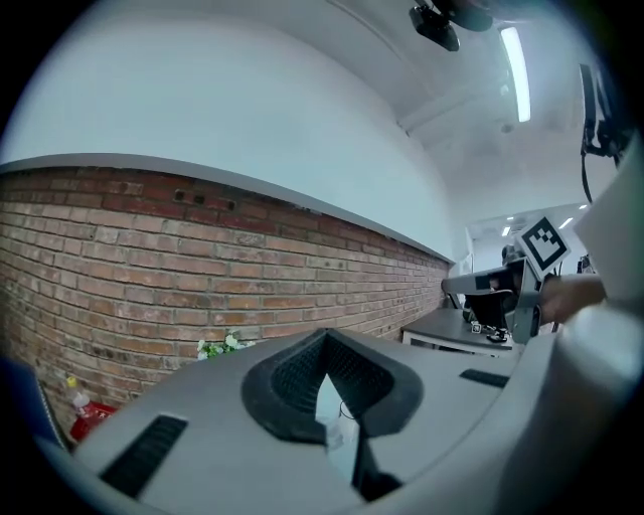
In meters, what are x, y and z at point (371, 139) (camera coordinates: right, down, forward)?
(0.330, -0.769, 0.829)

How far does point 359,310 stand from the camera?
2.623ft

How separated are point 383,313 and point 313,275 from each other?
0.599m

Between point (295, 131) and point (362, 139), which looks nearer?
point (295, 131)

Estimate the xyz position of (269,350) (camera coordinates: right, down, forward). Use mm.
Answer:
(-30, 55, 77)

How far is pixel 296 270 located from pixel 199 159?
20.07 inches

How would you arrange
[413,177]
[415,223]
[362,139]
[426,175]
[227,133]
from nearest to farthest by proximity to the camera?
1. [227,133]
2. [362,139]
3. [415,223]
4. [413,177]
5. [426,175]

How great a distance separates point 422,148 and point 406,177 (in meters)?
1.249

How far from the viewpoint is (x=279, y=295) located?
0.565 meters

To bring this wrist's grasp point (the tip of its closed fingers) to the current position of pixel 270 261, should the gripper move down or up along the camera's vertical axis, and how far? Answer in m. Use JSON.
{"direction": "up", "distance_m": 0.033}

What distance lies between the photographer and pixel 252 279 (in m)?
0.515

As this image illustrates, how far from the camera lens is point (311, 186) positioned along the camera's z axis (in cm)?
52.7

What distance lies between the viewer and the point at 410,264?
3.908 feet

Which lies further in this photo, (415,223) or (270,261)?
(415,223)

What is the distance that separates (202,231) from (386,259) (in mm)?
1016

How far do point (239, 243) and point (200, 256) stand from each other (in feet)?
0.463

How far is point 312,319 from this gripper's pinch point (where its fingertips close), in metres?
0.575

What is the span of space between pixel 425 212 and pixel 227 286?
1.552 m

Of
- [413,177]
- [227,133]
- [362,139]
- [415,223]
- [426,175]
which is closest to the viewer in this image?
[227,133]

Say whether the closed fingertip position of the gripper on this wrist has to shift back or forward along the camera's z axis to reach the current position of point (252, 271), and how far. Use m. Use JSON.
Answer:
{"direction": "forward", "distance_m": 0.408}

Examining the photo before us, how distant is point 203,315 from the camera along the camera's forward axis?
0.409 m

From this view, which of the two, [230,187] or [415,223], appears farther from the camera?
[415,223]

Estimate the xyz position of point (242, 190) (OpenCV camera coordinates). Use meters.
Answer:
(-0.303, -0.248, 0.513)

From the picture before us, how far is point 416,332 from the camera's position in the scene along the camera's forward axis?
95.5 cm

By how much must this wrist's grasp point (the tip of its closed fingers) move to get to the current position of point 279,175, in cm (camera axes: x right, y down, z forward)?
(-14.8, -32.0, 34.9)

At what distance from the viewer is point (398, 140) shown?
112.2cm

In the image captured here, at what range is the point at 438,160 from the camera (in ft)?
6.320
